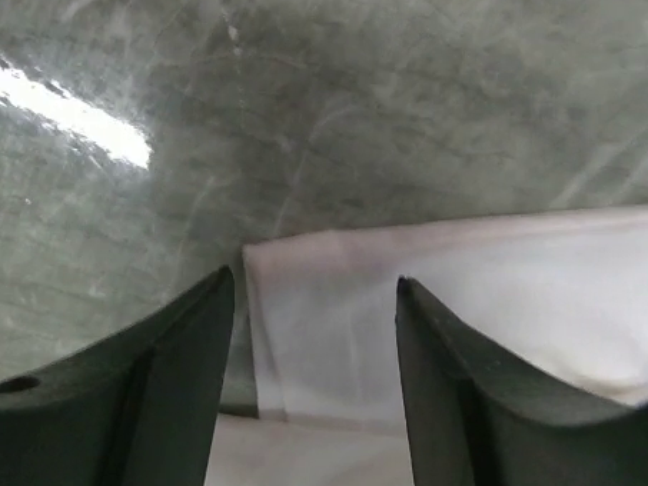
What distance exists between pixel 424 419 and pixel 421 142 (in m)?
0.077

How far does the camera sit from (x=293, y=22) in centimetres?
13.6

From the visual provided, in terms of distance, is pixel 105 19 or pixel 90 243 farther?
pixel 90 243

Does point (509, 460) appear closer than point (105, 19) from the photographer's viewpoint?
Yes

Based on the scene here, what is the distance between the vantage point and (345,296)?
167mm

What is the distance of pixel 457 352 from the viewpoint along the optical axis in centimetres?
9.2

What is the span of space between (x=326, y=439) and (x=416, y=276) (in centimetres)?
6.3

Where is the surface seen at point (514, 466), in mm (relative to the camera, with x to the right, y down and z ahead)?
(18, 22, 54)

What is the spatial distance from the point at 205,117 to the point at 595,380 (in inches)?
6.05

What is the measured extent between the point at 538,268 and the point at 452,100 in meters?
0.061

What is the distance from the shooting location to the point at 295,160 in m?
0.150

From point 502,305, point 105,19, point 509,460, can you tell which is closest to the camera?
point 509,460

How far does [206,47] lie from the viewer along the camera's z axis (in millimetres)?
136

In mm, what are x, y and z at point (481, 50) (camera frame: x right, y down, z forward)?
(42, -51, 145)

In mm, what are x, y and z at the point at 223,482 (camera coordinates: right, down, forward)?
(-29, 70, 167)

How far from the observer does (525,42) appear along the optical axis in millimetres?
145

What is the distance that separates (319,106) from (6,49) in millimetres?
76

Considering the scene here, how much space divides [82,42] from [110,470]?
0.335 ft

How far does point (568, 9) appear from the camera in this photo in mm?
143

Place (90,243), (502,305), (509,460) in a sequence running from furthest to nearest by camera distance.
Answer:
(502,305) > (90,243) > (509,460)

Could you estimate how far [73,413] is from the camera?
0.063 meters

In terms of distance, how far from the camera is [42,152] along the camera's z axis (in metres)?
0.142

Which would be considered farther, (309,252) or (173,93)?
(309,252)
